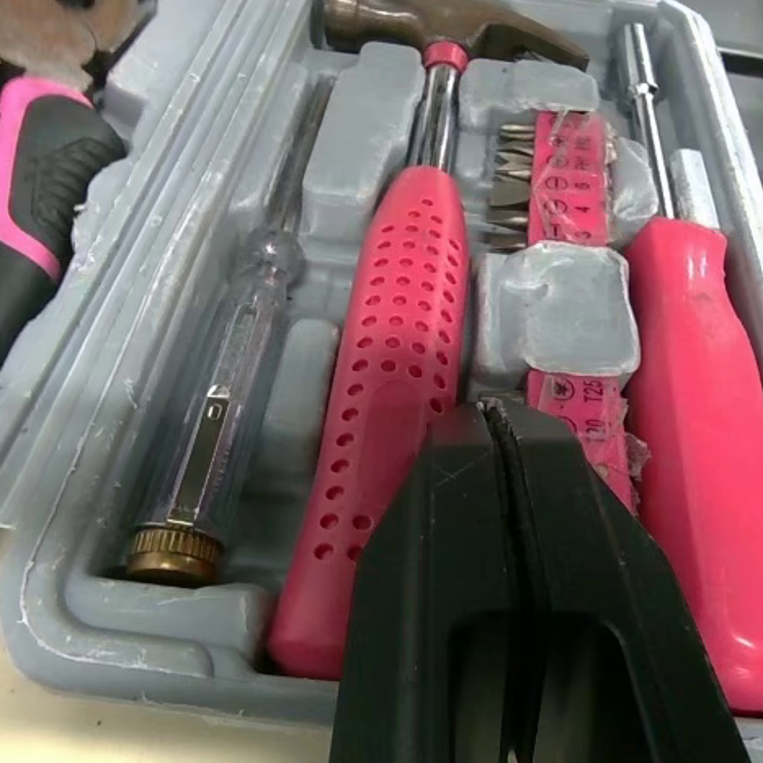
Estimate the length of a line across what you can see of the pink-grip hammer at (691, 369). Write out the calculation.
True size ≈ 2.1 cm
Edge pixels: (630, 383), (753, 355)
Size in pixels = √((753 − 630)² + (383 − 355)²) = 126 px
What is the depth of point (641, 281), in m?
0.126
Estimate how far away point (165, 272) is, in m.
0.109
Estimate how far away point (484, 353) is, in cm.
11.3
